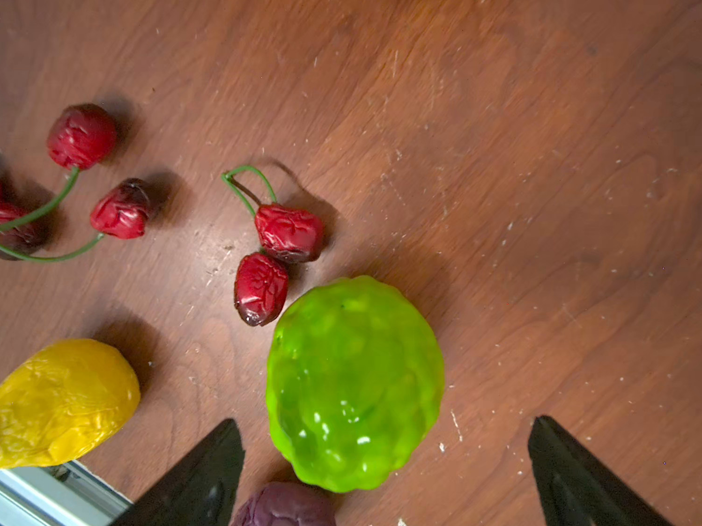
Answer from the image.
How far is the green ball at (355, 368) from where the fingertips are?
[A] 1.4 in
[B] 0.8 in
[B] 0.8 in
